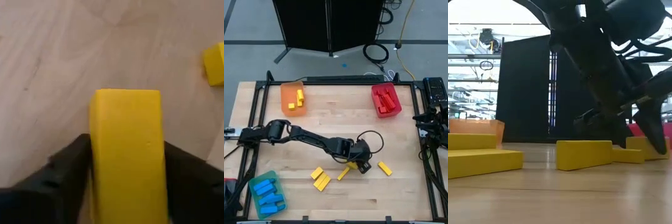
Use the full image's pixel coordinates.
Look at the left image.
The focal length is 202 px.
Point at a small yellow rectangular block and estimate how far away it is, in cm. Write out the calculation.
Location: (126, 149)
Endpoints: (92, 157), (164, 155)
Size in the image = sqrt((164 - 92)^2 + (157 - 155)^2) = 72 px
True size: about 3.0 cm
Depth = focal length * true size / size in the image = 202 * 3.0 / 72 = 8.4 cm
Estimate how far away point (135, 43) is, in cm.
10.5
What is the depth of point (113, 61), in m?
0.101
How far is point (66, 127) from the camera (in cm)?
9.2
